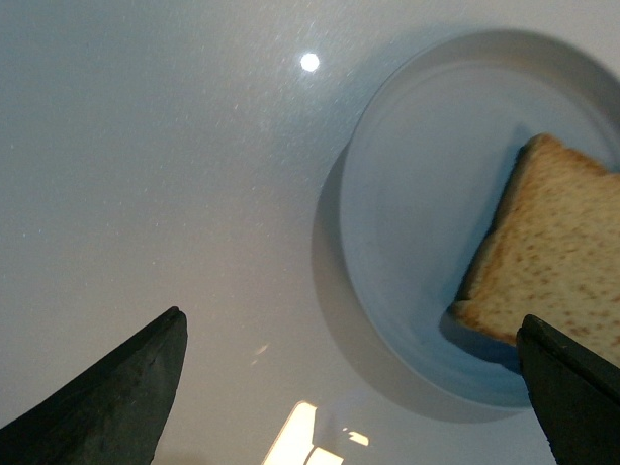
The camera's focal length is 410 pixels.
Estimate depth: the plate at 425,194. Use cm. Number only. 22.3
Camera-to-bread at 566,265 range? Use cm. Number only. 19.7
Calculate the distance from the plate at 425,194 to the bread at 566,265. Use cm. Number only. 7.8
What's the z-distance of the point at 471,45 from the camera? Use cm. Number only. 21.7
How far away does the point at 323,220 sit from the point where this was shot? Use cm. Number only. 21.9
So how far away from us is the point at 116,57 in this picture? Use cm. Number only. 21.1
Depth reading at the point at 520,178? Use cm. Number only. 21.0
